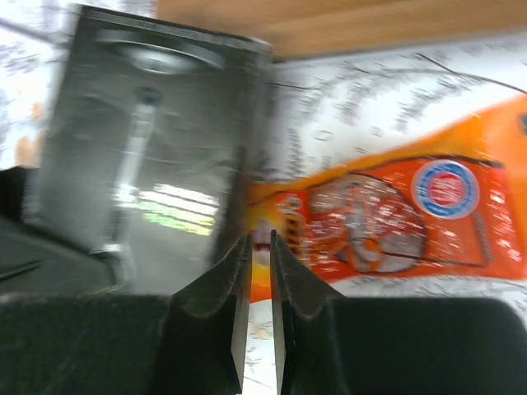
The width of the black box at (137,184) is 10 cm.
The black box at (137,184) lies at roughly 15 cm from the camera.
